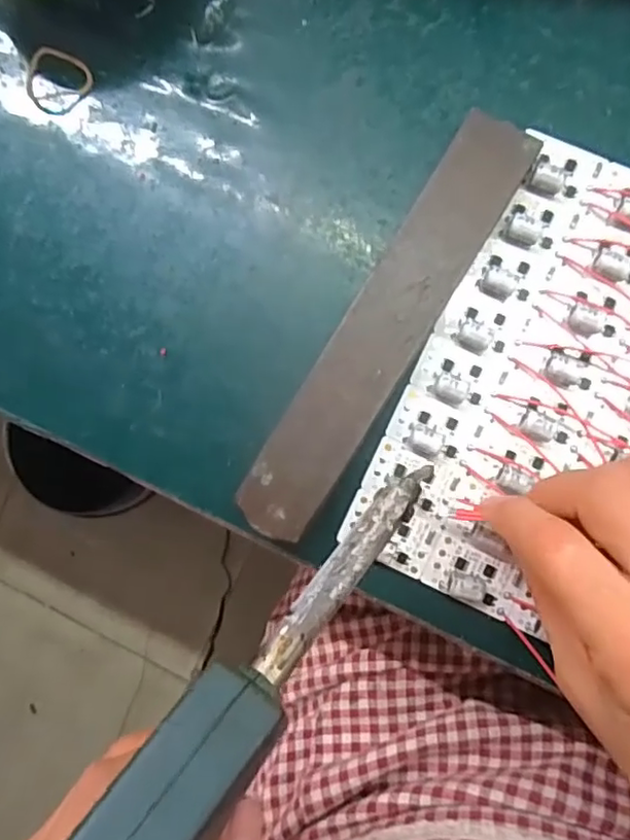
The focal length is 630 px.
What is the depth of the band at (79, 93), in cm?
30.1
